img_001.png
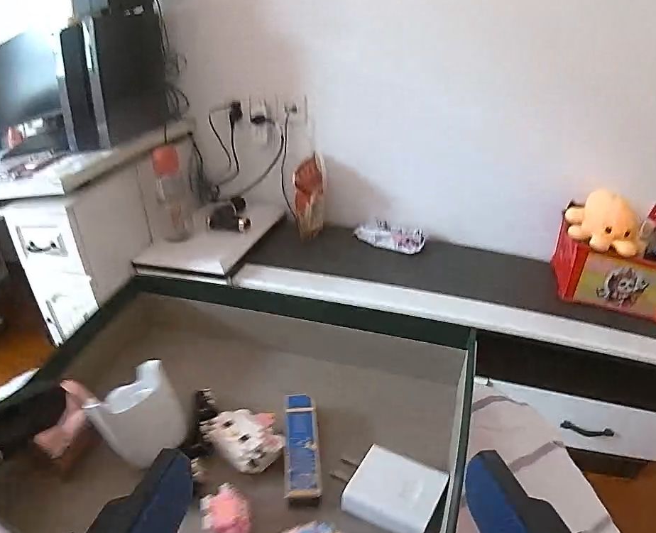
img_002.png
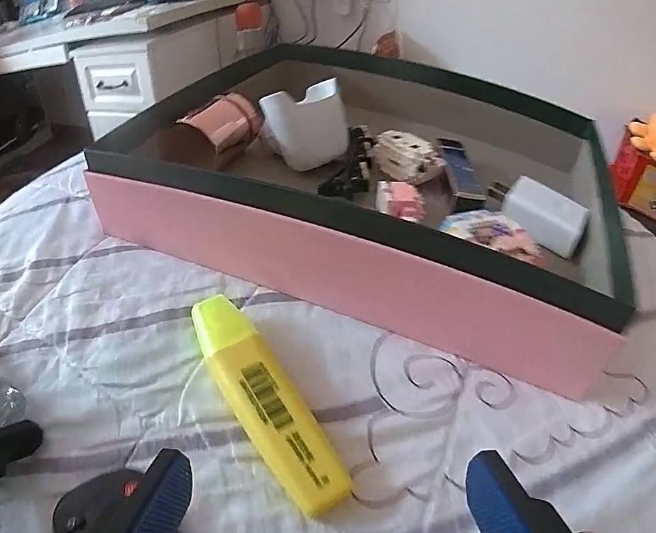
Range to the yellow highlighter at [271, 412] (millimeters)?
153
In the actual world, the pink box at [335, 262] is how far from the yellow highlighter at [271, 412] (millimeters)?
68
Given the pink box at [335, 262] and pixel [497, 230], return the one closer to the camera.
pink box at [335, 262]
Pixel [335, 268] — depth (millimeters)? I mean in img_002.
188
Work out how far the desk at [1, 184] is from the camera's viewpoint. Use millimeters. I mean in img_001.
917
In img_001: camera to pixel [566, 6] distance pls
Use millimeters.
831
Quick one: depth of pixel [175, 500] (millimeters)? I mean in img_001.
90
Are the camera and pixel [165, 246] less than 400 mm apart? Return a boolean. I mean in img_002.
True
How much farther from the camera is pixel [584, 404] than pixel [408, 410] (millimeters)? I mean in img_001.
587
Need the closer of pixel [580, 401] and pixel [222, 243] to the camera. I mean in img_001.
pixel [580, 401]
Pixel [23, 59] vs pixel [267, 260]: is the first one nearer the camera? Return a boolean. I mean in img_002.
False
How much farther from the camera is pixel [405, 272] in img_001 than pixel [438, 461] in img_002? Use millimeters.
914
